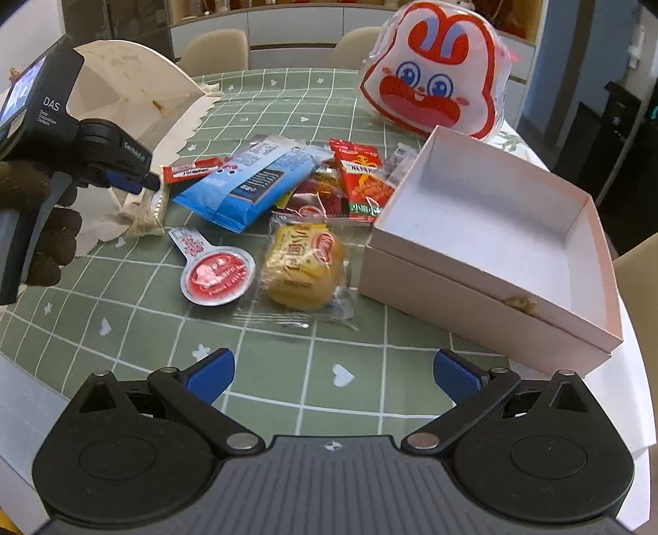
Give me the depth of the yellow cake packet at x=304, y=268.
1: 20.6cm
2: 11.1cm
Answer:
1
what is distance of the rabbit-face bag at x=436, y=78 to the camera
1: 50.5cm
2: 32.5cm
3: 21.0cm
4: 13.5cm
Answer:
2
distance camera the spot at pixel x=211, y=226
1: 27.9cm
2: 128.5cm
3: 59.9cm
Answer:
1
For this image, determine the depth of the spot at pixel x=494, y=84.
1: 57.8cm
2: 30.0cm
Answer:
2
How far does the camera sit from the round red-lidded cup at x=216, y=276?
1: 38.3cm
2: 65.2cm
3: 22.5cm
Answer:
3
How much distance separates the camera from the spot at pixel x=522, y=153?
1: 62.8cm
2: 156.5cm
3: 99.1cm
4: 39.8cm
Answer:
4
Does the camera see the spot at pixel x=72, y=273 from a shorter distance than the spot at pixel x=143, y=161?
1: No
2: Yes
Answer:
1
Distance of the yellow cake packet at x=304, y=268 relative to the round red-lidded cup at x=216, y=276?
1: 12.8cm
2: 7.4cm
3: 4.2cm
4: 22.2cm
Answer:
2
